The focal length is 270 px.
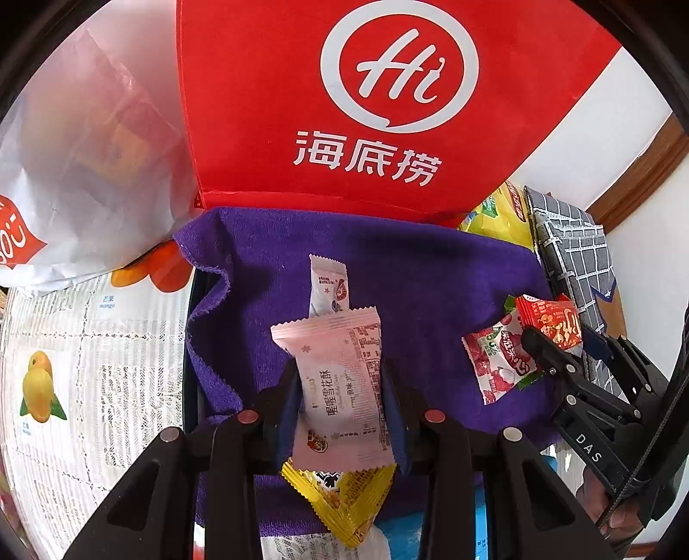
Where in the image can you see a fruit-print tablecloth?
[86,366]

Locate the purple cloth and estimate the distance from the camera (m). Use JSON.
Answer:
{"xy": [431, 267], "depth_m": 0.228}

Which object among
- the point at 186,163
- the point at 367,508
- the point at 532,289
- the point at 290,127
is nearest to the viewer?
the point at 367,508

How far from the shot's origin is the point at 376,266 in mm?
215

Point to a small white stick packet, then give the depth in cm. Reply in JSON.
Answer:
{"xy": [328, 284], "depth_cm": 14.9}

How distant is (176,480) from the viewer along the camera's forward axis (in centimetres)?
4.7

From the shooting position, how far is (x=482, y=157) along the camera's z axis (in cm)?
14.3

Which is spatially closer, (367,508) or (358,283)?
(367,508)

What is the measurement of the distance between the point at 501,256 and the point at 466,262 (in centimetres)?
4.5

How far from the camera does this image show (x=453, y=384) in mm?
191

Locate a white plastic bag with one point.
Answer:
(78, 151)

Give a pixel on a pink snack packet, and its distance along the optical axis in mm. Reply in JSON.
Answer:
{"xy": [340, 371], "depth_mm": 106}

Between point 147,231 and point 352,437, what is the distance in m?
0.20

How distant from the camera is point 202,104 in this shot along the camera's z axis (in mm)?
97

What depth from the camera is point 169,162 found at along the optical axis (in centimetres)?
14.6

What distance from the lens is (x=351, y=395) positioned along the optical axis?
0.10 metres

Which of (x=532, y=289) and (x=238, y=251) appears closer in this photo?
(x=238, y=251)

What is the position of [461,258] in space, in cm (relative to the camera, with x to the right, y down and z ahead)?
(11.7, -3.9, 23.3)

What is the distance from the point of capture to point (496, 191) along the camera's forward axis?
0.813ft

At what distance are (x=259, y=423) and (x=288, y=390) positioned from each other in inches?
0.77

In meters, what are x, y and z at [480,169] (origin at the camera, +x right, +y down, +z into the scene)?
(0.101, -0.093, 0.154)

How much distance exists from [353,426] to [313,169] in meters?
0.15

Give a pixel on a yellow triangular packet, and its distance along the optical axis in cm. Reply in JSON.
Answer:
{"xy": [345, 500], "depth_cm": 10.6}
